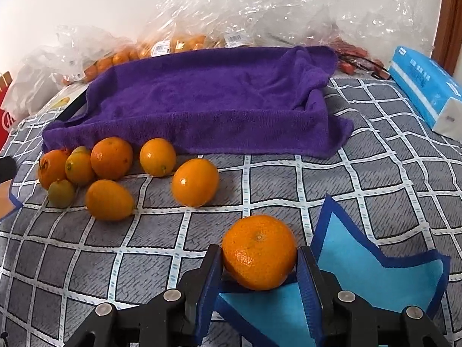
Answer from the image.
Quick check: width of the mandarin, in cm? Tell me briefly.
The real-world width of the mandarin is close to 3.6cm.
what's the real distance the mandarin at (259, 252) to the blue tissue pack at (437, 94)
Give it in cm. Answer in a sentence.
The distance separating the mandarin and the blue tissue pack is roughly 26.9cm.
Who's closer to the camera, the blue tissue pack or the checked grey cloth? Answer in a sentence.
From the camera's viewpoint, the closer of the blue tissue pack and the checked grey cloth is the checked grey cloth.
